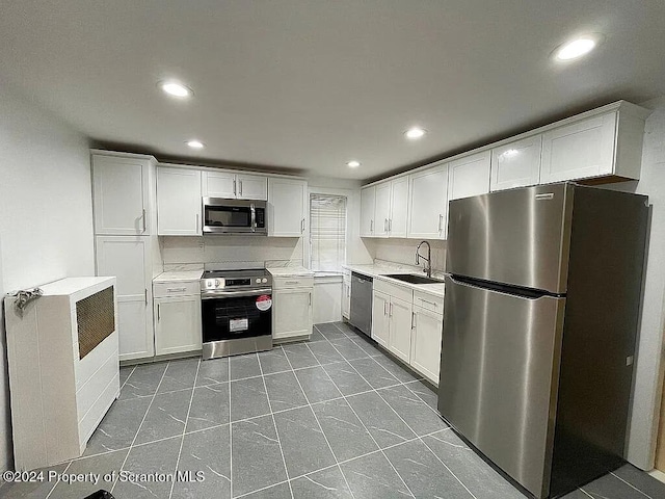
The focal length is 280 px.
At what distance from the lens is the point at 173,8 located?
1074 millimetres

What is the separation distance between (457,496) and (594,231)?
5.50 ft

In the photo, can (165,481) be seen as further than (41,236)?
No

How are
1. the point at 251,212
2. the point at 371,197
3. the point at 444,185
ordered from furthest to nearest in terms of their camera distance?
the point at 371,197
the point at 251,212
the point at 444,185

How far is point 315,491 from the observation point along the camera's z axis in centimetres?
159

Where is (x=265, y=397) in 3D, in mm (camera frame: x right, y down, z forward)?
(-603, 1332, 2496)

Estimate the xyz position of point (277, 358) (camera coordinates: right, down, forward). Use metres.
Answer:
(-0.65, 1.29, 3.30)

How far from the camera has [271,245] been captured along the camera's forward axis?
414 centimetres

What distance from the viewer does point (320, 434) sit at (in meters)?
2.06

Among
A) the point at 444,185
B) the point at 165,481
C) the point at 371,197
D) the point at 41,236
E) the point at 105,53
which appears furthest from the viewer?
the point at 371,197

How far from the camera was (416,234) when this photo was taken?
10.9 feet

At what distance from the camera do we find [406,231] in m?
3.50

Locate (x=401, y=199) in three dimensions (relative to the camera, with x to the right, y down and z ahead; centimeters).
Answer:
(90, -66, 362)

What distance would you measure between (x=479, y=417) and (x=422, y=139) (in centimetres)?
225

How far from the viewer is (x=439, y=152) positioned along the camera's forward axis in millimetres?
2957

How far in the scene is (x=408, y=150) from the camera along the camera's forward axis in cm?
290

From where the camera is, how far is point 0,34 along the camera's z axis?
124cm

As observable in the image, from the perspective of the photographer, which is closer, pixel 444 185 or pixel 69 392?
pixel 69 392

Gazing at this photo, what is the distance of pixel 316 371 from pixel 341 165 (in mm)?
2505

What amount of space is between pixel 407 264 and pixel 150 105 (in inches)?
134

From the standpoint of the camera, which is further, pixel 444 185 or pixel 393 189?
pixel 393 189

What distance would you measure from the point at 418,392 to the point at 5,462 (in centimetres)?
294

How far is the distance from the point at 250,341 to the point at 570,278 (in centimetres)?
313
